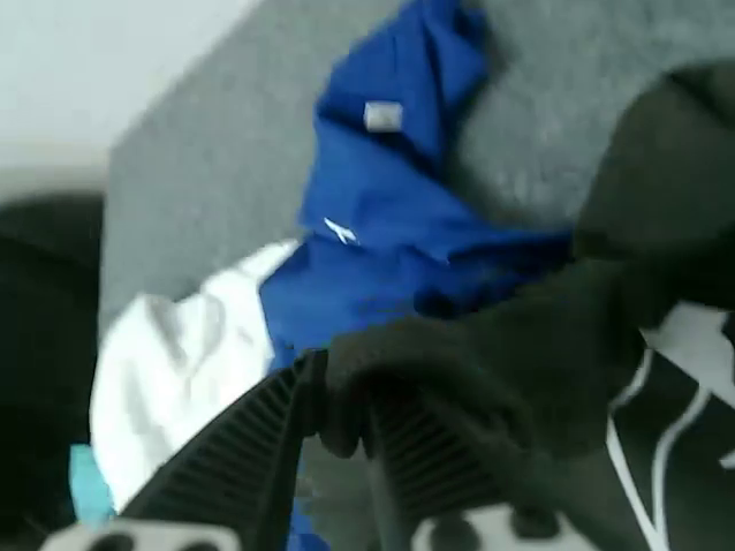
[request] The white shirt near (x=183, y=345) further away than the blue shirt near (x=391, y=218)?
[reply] Yes
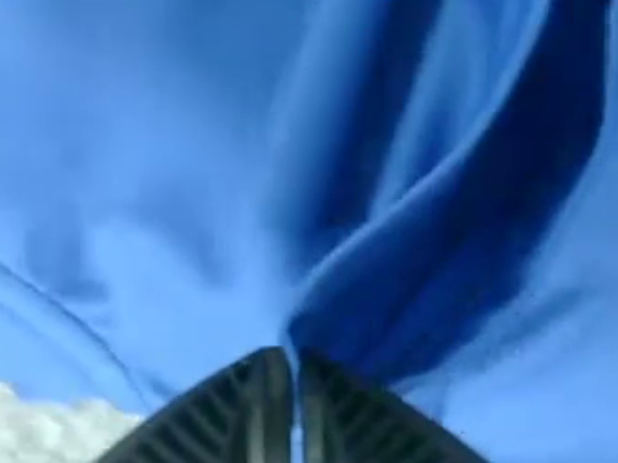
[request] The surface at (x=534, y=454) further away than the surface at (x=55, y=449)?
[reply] No
